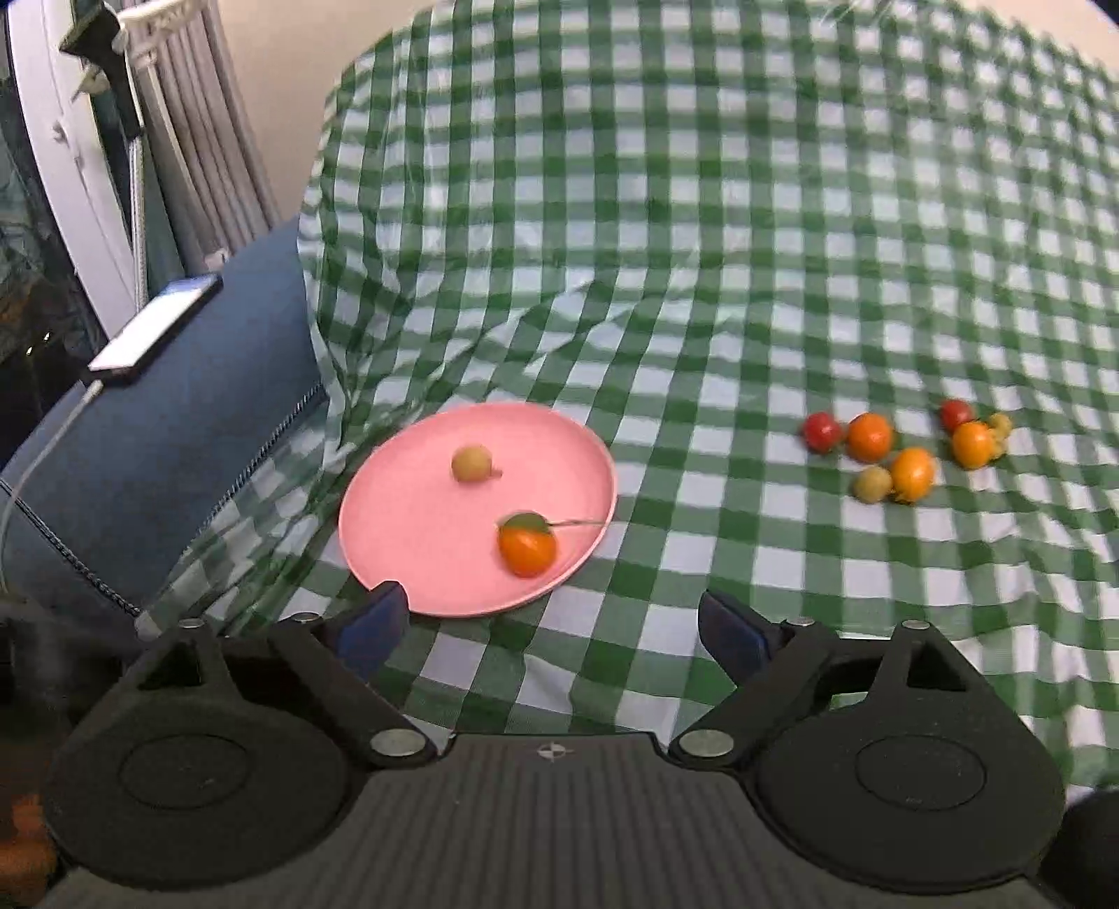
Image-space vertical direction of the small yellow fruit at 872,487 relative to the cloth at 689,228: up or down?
down

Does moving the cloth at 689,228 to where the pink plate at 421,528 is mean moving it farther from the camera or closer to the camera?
closer

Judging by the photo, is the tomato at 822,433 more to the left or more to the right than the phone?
right

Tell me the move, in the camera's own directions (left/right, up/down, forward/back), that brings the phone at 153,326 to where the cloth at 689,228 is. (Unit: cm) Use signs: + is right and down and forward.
(+51, -16, +21)

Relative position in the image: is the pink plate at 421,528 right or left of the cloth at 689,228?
left

